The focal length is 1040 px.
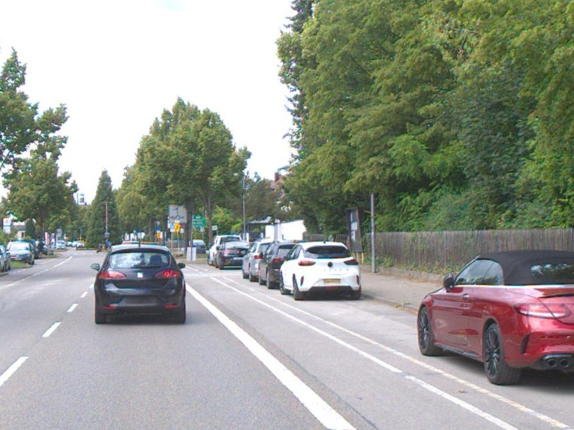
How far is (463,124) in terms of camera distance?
28655mm

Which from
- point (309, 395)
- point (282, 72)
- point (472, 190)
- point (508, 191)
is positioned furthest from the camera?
point (282, 72)

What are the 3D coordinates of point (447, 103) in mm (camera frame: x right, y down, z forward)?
(4305, -2866, 28631)

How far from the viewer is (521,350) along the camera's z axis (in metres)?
11.2

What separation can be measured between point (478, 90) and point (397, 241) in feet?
18.9

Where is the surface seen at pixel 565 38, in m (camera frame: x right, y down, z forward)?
(5.28, -3.21, 20.54)

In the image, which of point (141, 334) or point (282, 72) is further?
point (282, 72)

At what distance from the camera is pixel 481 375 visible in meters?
12.3

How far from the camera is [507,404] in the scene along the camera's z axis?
10.1 m

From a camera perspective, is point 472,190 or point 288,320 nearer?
point 288,320

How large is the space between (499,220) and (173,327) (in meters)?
10.5

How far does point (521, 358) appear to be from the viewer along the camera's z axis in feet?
36.7

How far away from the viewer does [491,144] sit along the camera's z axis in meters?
27.1

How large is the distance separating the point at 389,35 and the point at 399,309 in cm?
1914

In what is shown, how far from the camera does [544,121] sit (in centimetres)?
2048

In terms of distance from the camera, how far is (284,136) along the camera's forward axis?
50.6m

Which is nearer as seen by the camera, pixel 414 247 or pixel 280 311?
pixel 280 311

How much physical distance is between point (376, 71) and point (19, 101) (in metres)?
16.5

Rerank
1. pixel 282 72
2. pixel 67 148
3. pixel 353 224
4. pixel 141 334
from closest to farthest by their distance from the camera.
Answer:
1. pixel 141 334
2. pixel 353 224
3. pixel 67 148
4. pixel 282 72

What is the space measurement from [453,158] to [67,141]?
2215 cm

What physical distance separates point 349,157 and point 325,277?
45.5ft

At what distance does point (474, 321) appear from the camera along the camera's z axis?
40.7 ft

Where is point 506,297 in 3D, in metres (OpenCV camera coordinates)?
(2.37, 0.86, 11.57)
